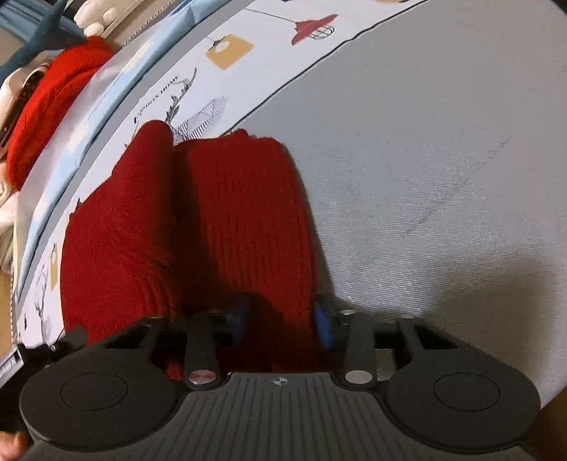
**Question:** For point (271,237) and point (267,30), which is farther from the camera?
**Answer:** point (267,30)

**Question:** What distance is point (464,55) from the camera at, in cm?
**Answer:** 17

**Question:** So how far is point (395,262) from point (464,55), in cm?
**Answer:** 22

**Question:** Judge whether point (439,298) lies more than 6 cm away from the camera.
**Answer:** yes

